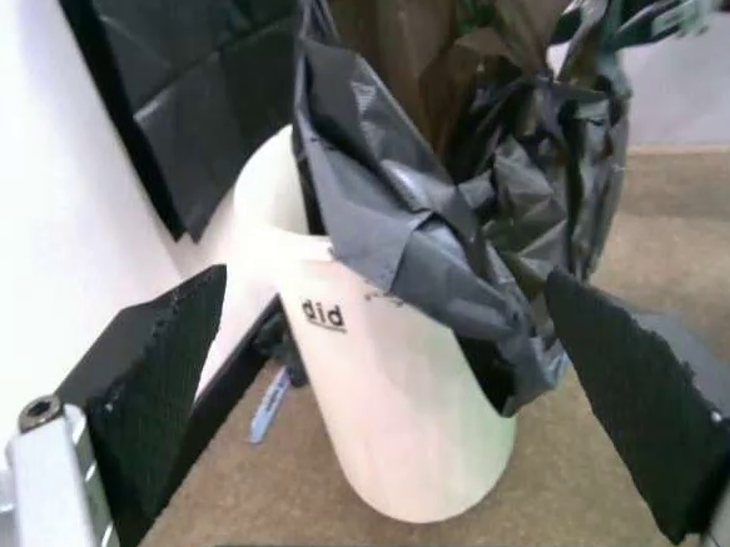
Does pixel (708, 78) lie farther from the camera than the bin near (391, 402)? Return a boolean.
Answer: true
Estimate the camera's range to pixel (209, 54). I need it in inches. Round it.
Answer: Its depth is about 18 inches.
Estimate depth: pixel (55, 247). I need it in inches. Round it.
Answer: That's 14 inches.
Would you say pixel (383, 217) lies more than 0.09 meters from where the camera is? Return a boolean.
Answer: true
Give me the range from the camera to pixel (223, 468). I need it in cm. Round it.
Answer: Estimated at 49 centimeters.
